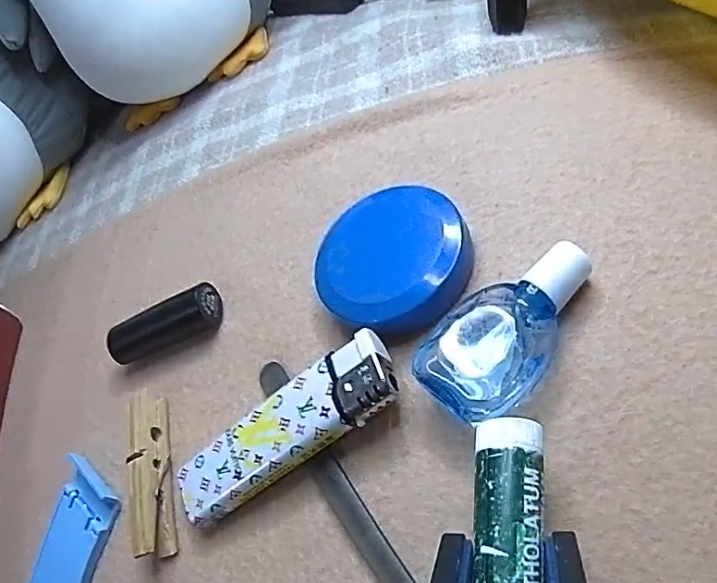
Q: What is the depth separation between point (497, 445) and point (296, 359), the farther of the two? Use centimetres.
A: by 7.2 cm
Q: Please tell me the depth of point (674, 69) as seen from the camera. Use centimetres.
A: Looks like 17.9 cm.
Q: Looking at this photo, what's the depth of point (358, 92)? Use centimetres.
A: The camera is 24.4 cm from point (358, 92).
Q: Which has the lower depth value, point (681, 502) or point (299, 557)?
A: It's point (681, 502).
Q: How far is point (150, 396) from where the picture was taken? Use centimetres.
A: 20.3 cm.
